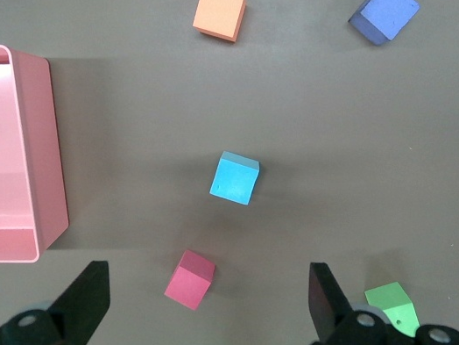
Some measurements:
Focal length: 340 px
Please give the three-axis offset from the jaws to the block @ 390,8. right 22.6 cm, up 21.8 cm, forward 31.9 cm
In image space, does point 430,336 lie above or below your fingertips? below
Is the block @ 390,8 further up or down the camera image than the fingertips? up
